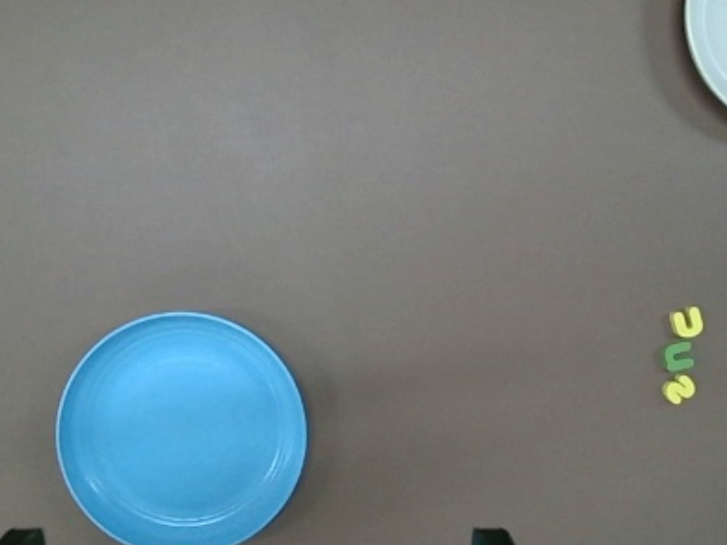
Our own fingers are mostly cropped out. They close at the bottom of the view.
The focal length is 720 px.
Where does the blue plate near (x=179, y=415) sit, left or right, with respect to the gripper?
Left.
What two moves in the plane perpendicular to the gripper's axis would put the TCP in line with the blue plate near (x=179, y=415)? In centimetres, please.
9.5cm to the left, 9.4cm down.
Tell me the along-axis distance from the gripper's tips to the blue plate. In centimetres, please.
41.9cm.
